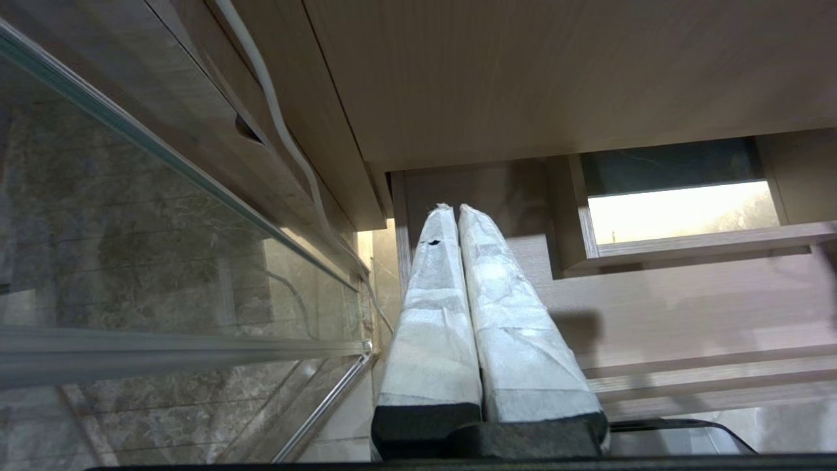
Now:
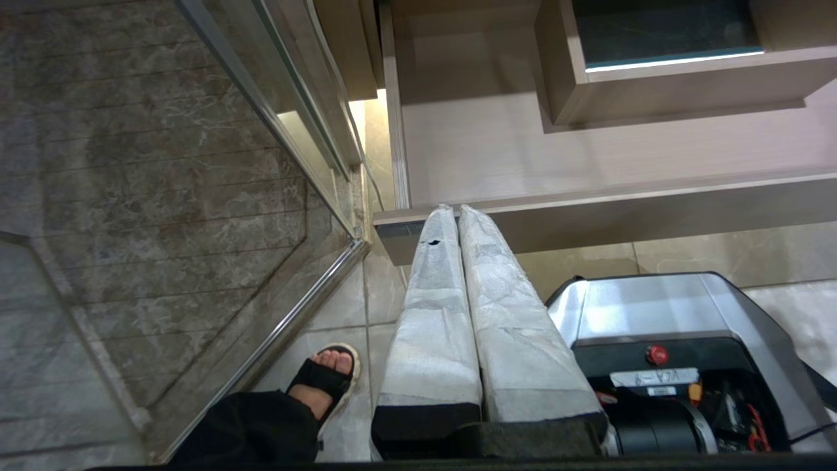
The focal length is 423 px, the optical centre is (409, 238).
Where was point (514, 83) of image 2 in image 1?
[525, 222]
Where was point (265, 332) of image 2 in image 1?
[277, 447]
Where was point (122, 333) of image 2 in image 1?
[135, 445]
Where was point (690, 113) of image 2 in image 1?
[695, 258]
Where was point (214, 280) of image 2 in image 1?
[225, 390]
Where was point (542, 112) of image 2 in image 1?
[551, 261]
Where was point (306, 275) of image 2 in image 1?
[315, 387]
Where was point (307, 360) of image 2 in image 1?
out of view
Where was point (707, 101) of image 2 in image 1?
[713, 253]
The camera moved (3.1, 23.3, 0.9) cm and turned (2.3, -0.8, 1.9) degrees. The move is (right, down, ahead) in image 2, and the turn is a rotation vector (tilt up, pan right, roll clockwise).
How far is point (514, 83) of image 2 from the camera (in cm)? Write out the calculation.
Match in image 1: (525, 222)
Lens distortion: small
Without the rotation = (525, 222) rotated by (-2.3, 0.8, -1.9) degrees = (531, 235)
Disparity in y = 235 - 83 = 152 px
Pixels from centre = 235 - 238 = -3 px
Depth = (focal length * move down - pixels from centre * move ahead) / disparity = (423 * 23.3 - (-3) * 0.9) / 152 = (9855.9 - (-2.7)) / 152 = 9858.6 / 152 = 64.9 cm
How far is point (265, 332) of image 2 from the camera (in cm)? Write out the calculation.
Match in image 1: (277, 447)
Lens distortion: small
Without the rotation = (277, 447) rotated by (-2.3, 0.8, -1.9) degrees = (288, 472)
Disparity in y = 472 - 332 = 140 px
Pixels from centre = 472 - 238 = 234 px
Depth = (focal length * move down - pixels from centre * move ahead) / disparity = (423 * 23.3 - 234 * 0.9) / 140 = (9855.9 - 210.6) / 140 = 9645.3 / 140 = 68.9 cm
